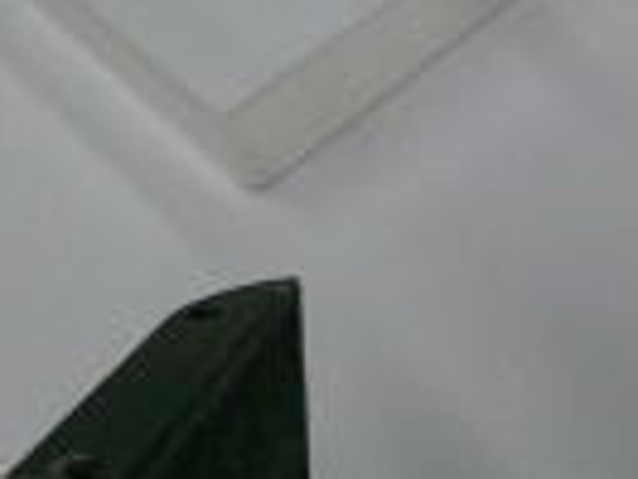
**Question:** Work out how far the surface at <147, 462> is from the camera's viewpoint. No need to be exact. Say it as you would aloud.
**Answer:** three inches

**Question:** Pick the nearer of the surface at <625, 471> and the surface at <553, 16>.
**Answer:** the surface at <625, 471>

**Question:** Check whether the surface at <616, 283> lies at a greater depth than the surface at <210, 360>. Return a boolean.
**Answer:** true

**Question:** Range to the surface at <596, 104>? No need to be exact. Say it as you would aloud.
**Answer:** seven inches

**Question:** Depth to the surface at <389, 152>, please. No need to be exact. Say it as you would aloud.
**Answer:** seven inches

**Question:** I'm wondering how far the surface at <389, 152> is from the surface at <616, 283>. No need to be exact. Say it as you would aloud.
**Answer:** two inches

